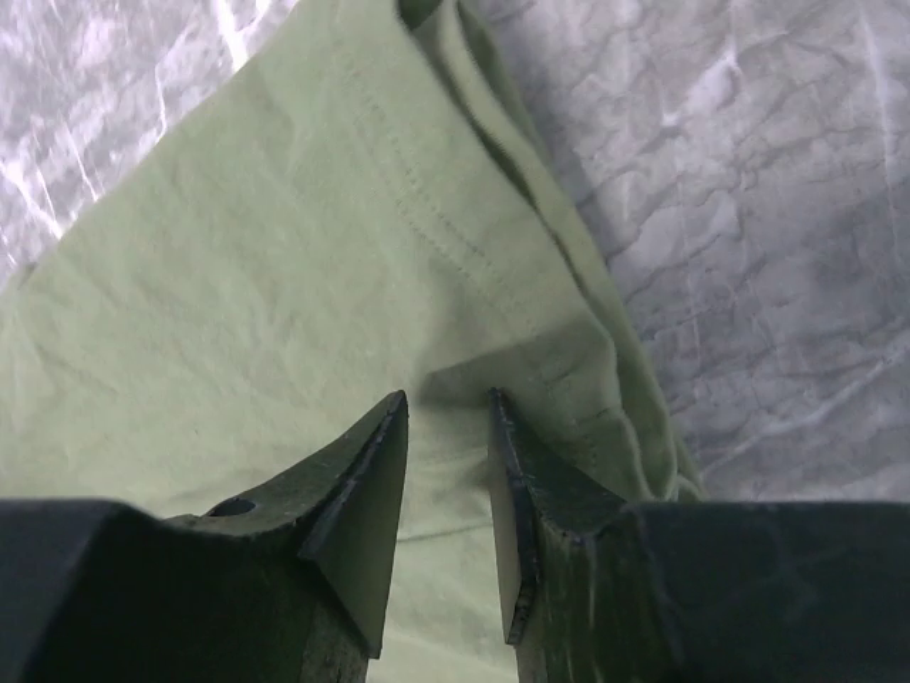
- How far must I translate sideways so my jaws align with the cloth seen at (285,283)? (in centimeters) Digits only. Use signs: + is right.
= -4.9
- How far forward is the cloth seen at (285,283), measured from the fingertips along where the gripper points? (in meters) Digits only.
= 0.037
